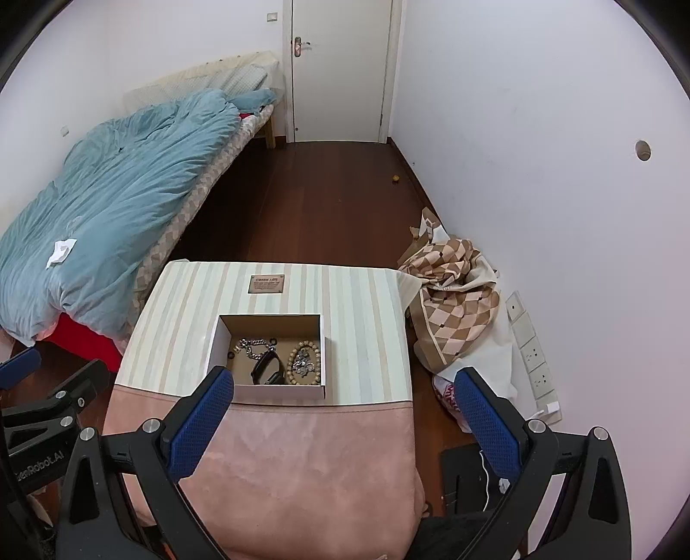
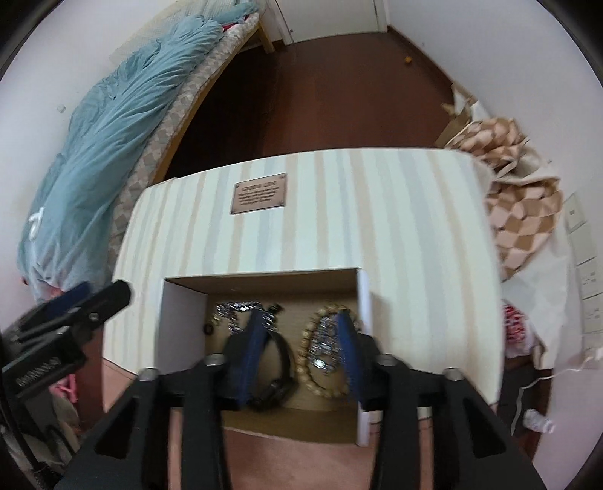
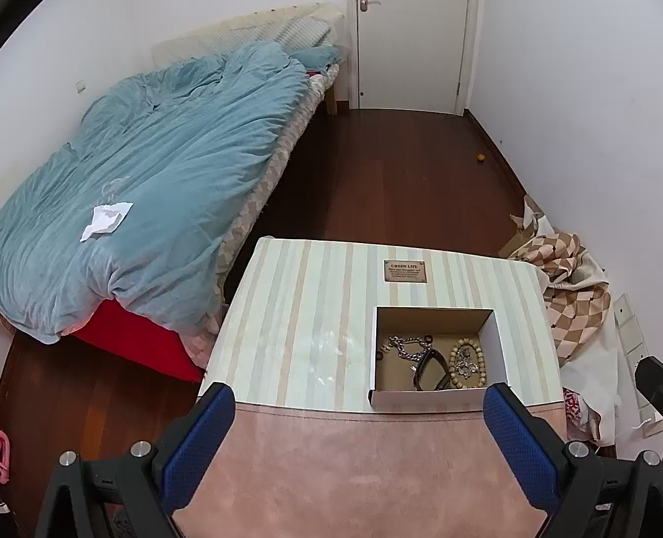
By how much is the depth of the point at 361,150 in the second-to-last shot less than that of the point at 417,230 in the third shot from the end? 83.7 cm
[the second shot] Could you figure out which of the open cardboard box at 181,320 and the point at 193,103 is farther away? the point at 193,103
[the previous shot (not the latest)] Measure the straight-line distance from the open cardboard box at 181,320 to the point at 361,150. 28.2 cm
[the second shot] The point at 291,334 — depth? 21.2 cm
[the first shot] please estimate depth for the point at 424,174 150.0 cm
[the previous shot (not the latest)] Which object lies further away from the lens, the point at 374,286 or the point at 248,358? the point at 374,286
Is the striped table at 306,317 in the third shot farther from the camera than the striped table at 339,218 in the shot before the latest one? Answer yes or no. yes
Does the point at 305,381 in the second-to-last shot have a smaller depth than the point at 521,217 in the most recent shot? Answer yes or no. yes
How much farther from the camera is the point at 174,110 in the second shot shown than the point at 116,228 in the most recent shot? 8.1 cm
